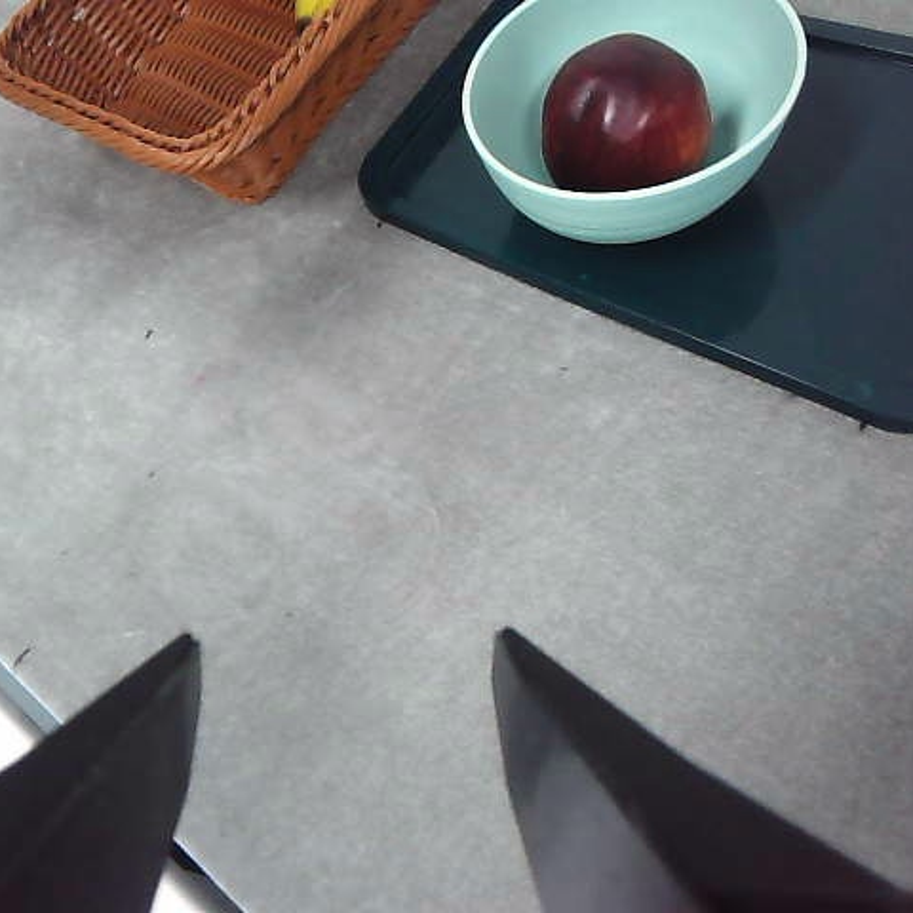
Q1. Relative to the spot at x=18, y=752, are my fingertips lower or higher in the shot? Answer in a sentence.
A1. The fingertips are higher in the shot.

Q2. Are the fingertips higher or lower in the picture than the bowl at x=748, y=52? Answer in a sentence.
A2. In the picture, the fingertips appear lower than the bowl at x=748, y=52.

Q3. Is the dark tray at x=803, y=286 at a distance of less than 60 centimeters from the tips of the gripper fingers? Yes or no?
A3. Yes

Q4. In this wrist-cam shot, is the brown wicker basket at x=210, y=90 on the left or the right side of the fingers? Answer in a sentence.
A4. The side of the gripper that the brown wicker basket at x=210, y=90 is on is the left.

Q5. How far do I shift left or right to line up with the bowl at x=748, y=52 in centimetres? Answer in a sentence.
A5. The left/right displacement of the bowl at x=748, y=52 relative to the tool tip is 15.2 centimeters to the right.

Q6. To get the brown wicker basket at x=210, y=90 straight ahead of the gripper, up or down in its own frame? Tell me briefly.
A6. Shift up.

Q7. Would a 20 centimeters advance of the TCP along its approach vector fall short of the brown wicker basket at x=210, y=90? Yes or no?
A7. Yes

